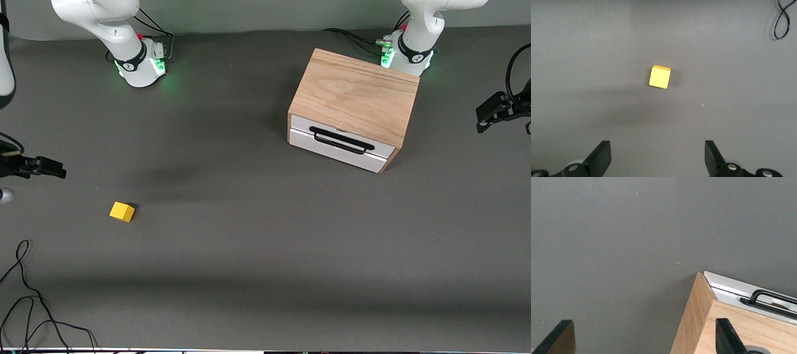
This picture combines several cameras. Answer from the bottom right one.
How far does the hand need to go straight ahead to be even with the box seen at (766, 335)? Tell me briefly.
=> 25.3 cm.
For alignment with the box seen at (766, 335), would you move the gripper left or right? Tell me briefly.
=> Right, that's it.
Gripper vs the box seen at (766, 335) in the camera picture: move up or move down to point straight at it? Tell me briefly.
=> Direction: down.
